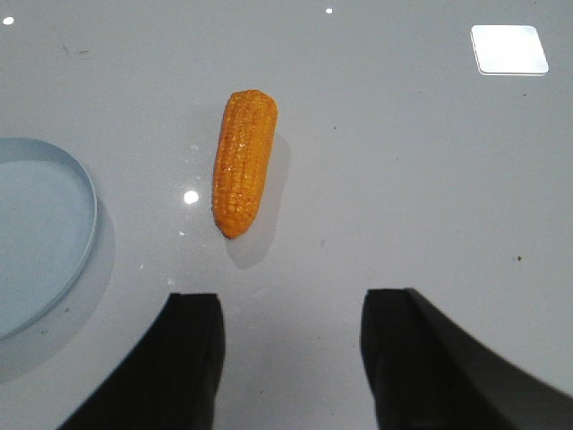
<question>Looking from the camera, how much further away is point (x=281, y=231) than point (x=248, y=407)?
1) 31 millimetres
2) 126 millimetres
3) 63 millimetres</question>
<answer>3) 63 millimetres</answer>
<question>Find the distance between point (x=262, y=155) and the camera.
1) 166 millimetres
2) 356 millimetres</question>
<answer>2) 356 millimetres</answer>
<question>What distance separates point (x=262, y=155) from point (x=281, y=231)?
1) 16 millimetres
2) 8 millimetres
3) 64 millimetres
4) 32 millimetres</question>
<answer>3) 64 millimetres</answer>
<question>Taking point (x=508, y=247) as the reference, how far behind it is point (x=38, y=136) in depth?
1) 194 millimetres
2) 68 millimetres
3) 40 millimetres
4) 114 millimetres</question>
<answer>2) 68 millimetres</answer>
<question>Estimate how far from the lens point (x=175, y=119) is.
1) 418 millimetres
2) 219 millimetres
3) 800 millimetres
4) 114 millimetres</question>
<answer>1) 418 millimetres</answer>
<question>What is the distance between the camera and point (x=340, y=351)?
1) 152 millimetres
2) 633 millimetres
3) 310 millimetres</question>
<answer>3) 310 millimetres</answer>
